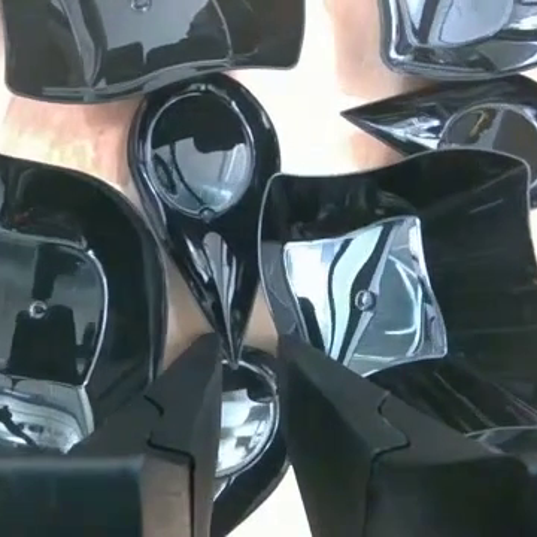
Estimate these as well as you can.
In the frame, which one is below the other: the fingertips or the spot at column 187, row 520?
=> In the frame, the spot at column 187, row 520 is below the fingertips.
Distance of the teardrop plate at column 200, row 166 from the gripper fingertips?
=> The teardrop plate at column 200, row 166 sits 8 cm from the gripper's fingertips.
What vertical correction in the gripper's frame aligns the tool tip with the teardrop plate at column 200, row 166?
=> The TCP, moving up or down in the gripper's own frame to center on the teardrop plate at column 200, row 166, needs to go 3 cm up.
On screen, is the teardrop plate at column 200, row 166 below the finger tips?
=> No.
